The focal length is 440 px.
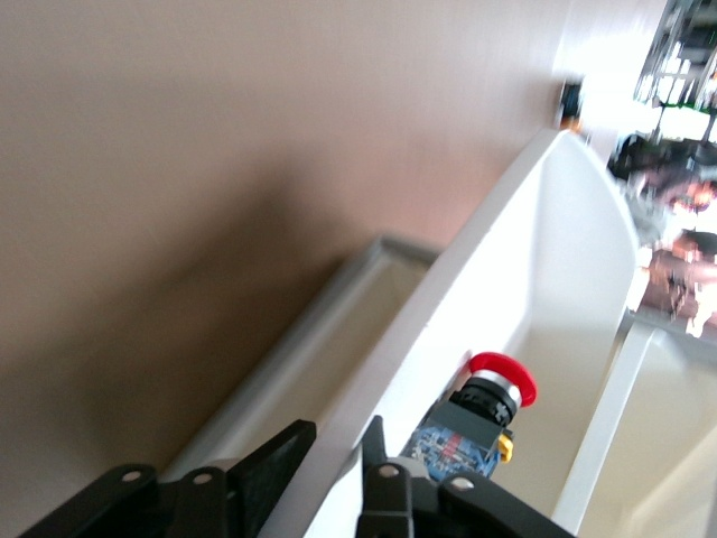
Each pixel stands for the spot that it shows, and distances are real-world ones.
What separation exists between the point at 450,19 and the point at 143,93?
280 mm

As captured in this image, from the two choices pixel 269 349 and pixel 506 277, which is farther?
pixel 269 349

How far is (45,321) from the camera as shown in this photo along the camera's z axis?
19.5 centimetres

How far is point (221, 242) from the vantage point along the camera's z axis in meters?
0.26

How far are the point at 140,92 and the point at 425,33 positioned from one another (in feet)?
0.79

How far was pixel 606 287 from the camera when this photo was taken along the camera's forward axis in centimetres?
29.0

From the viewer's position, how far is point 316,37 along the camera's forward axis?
26.1 centimetres

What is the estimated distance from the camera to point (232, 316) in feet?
0.94

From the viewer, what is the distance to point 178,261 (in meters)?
0.24

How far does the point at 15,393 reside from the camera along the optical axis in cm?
19.5

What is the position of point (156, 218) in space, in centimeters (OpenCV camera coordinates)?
(-10.5, -2.8, 22.0)

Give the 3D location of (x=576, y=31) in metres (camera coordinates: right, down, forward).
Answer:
(0.319, -0.360, 0.641)

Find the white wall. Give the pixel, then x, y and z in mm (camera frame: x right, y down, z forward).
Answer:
(539,258), at (122, -11, 299)

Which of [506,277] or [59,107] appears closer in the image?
[59,107]

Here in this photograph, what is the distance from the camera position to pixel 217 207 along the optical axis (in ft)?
0.81

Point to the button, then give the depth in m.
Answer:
[482, 409], 0.230 m

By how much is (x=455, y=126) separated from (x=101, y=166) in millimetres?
341

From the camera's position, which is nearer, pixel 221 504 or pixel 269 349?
pixel 221 504

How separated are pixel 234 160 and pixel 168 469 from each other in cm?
20.6
